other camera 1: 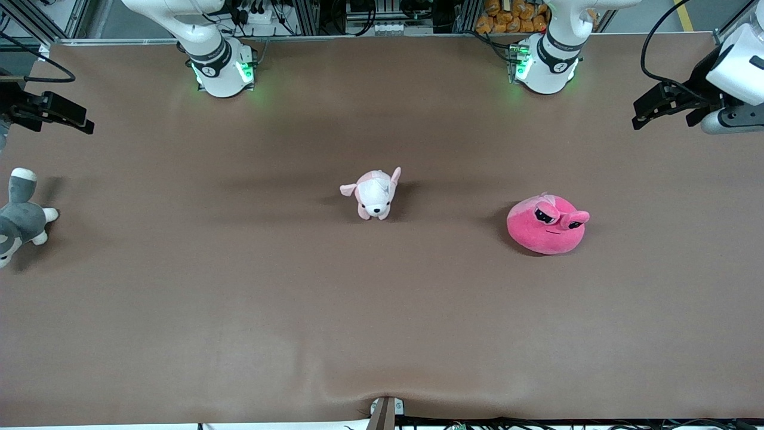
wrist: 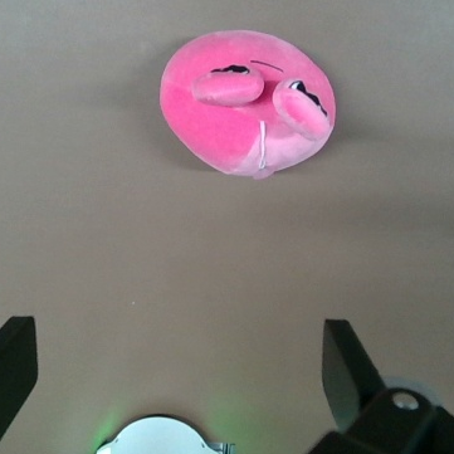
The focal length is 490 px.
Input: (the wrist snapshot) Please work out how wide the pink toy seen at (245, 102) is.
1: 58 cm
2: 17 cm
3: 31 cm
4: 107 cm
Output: 2
